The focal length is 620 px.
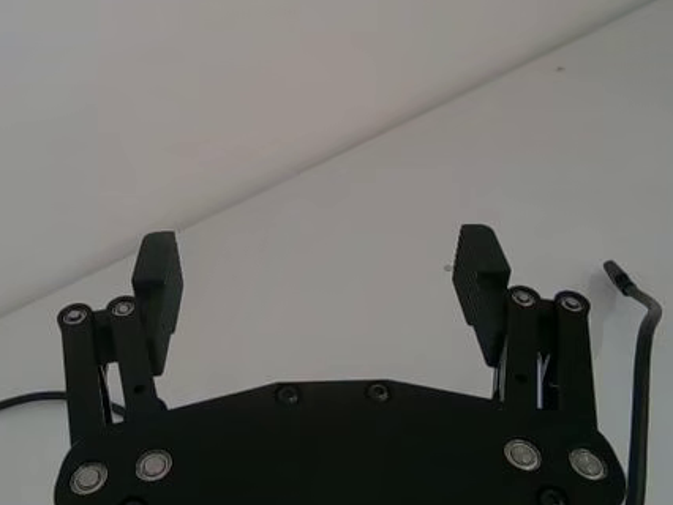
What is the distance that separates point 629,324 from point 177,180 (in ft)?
0.992

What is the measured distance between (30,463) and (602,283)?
1.091 ft

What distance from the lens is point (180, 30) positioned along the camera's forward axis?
40.0 cm

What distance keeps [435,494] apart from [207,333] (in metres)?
0.309

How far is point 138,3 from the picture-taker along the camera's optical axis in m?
0.375

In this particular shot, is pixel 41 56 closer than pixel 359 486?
No

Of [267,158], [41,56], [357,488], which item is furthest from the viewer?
[267,158]

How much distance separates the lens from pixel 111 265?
45.1cm

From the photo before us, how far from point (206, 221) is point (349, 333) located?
16.8 cm

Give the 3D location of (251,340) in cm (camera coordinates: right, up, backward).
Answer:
(-5.2, -5.3, -38.4)

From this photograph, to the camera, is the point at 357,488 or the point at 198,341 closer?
the point at 357,488

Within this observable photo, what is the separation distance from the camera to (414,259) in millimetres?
417

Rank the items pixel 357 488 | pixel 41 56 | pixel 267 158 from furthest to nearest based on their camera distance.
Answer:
1. pixel 267 158
2. pixel 41 56
3. pixel 357 488

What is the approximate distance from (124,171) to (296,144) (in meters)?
0.146

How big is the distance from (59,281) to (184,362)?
0.423 feet

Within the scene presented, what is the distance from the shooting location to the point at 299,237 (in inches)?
17.87

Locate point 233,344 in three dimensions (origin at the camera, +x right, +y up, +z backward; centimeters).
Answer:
(-6.4, -5.6, -38.4)

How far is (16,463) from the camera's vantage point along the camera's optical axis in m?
0.342

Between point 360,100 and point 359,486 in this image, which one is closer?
point 359,486

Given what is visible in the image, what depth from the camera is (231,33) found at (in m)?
0.426

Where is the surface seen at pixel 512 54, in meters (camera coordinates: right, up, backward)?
(0.169, 0.190, -0.592)

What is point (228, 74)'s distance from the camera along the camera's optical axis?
1.433 ft

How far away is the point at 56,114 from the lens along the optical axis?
0.369 m
